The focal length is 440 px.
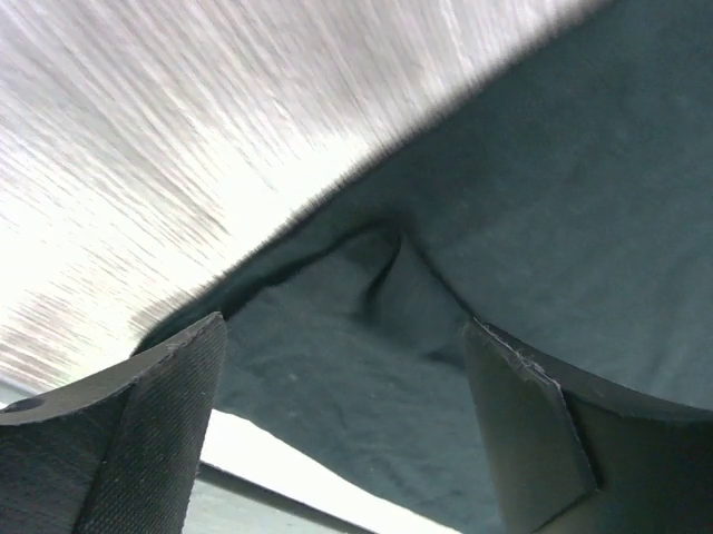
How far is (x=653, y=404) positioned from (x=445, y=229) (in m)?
0.108

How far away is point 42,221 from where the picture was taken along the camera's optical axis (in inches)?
5.69

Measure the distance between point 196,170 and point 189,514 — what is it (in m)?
0.303

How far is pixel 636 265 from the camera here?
206 mm

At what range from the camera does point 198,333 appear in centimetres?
12.5

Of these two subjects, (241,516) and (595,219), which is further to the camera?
(241,516)

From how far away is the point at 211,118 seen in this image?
0.424ft

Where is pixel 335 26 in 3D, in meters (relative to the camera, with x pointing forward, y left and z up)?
(0.117, 0.006, 0.066)

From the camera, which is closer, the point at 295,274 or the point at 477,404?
the point at 477,404

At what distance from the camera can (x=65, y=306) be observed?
0.172 metres

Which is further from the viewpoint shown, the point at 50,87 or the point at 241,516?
the point at 241,516

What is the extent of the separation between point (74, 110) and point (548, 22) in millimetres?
138

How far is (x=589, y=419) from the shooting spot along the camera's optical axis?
0.241 feet

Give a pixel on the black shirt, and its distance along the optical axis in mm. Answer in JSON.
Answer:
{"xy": [535, 223], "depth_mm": 178}

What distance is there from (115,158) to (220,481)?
249 millimetres

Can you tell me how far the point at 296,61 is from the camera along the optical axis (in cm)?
12.2

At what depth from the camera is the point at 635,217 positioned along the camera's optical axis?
0.184m

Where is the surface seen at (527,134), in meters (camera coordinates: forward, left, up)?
(0.149, -0.058, 0.046)
